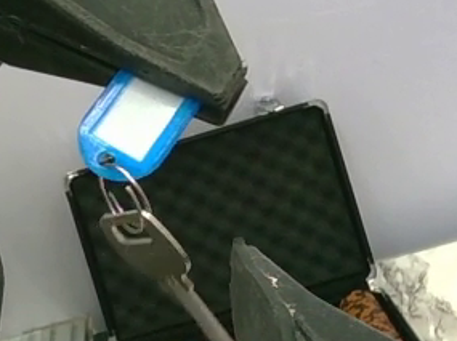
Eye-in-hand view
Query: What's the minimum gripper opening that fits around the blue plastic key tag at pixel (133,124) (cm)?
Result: 2.2
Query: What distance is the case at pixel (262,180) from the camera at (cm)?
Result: 69.3
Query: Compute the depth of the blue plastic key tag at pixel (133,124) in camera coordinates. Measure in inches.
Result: 5.9
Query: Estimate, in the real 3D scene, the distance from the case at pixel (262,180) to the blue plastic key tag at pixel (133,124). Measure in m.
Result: 0.559
